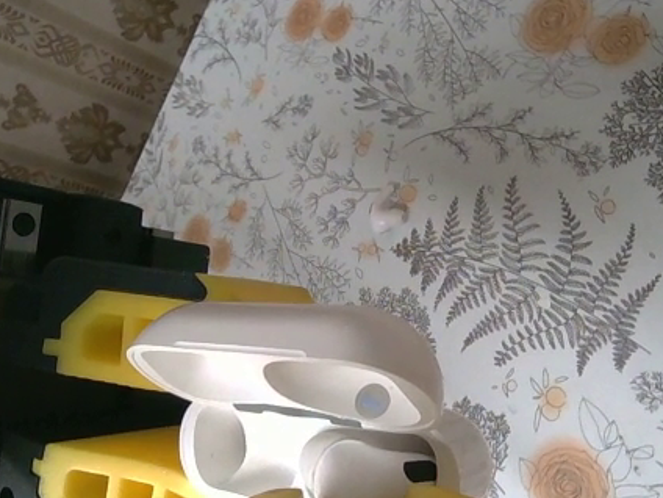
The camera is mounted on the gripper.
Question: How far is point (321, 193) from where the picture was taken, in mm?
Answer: 445

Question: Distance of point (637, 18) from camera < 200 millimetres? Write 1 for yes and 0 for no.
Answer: 0

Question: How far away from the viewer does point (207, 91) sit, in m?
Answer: 0.567

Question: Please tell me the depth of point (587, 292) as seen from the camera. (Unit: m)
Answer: 0.305

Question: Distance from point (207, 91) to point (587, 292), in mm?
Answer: 394

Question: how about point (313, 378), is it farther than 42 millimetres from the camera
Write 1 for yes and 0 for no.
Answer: 1

